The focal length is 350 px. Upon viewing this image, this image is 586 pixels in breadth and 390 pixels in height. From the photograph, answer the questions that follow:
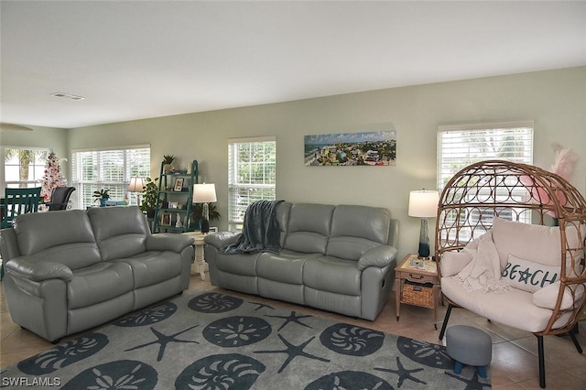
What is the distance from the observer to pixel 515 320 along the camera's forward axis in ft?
8.05

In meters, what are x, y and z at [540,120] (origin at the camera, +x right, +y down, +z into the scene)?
(2.49, -0.75, 3.48)

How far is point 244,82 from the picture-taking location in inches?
157

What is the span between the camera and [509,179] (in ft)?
11.9

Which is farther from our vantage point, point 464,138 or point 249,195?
point 249,195

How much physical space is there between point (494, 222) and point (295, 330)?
2108mm

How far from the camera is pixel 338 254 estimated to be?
3.97 meters

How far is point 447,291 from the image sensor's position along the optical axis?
298 cm

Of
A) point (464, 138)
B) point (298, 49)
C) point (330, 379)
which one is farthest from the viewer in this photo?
point (464, 138)

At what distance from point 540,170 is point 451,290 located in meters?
1.18

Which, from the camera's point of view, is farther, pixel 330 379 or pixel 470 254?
pixel 470 254

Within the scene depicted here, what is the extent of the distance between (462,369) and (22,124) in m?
8.55

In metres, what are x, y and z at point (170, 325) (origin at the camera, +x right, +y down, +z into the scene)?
(-1.15, 1.22, 3.24)

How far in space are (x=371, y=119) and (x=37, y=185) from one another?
723cm

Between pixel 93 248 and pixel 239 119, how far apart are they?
2764 millimetres

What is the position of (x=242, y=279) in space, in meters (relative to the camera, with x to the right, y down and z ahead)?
(-0.59, 0.99, 4.02)

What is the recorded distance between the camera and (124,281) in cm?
331

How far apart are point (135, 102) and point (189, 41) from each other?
2.76m

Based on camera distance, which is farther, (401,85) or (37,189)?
(37,189)

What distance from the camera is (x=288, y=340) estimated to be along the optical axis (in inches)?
116

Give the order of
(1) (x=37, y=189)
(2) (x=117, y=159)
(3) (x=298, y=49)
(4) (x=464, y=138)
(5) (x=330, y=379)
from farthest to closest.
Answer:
(2) (x=117, y=159), (1) (x=37, y=189), (4) (x=464, y=138), (3) (x=298, y=49), (5) (x=330, y=379)

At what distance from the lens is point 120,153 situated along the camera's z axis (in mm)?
6973

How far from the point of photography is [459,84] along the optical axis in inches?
151
